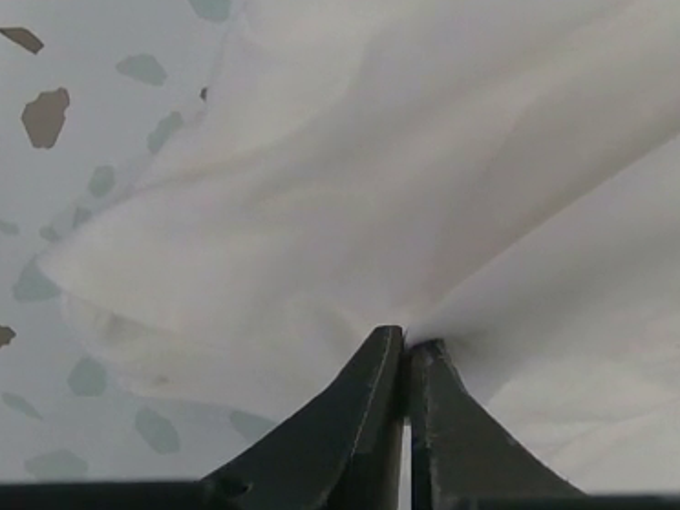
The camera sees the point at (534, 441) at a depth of 208 mm.
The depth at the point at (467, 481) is 74 mm.
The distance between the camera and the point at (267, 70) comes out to 188 mm.
